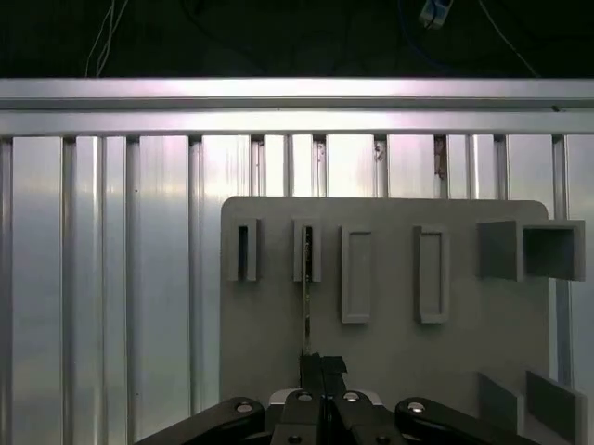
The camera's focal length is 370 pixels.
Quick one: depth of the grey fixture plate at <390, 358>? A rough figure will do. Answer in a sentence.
The grey fixture plate at <390, 358> appears at a camera distance of 23 cm.

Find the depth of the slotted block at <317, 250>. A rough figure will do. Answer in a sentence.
Measured from the camera, the slotted block at <317, 250> is 21 cm away.

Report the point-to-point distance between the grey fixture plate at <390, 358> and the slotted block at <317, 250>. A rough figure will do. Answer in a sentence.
Measured in 3D, the distance from the grey fixture plate at <390, 358> to the slotted block at <317, 250> is 9 cm.

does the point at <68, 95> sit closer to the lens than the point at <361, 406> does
no

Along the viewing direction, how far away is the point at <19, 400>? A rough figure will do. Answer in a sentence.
Relative to the camera, the point at <19, 400> sits at a depth of 23 cm.

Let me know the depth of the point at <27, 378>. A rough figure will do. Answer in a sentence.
The point at <27, 378> has a depth from the camera of 23 cm.

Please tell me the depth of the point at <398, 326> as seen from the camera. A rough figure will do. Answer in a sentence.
The point at <398, 326> has a depth from the camera of 23 cm.

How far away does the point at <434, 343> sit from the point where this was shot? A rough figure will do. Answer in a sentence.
The distance between the lens and the point at <434, 343> is 23 cm.

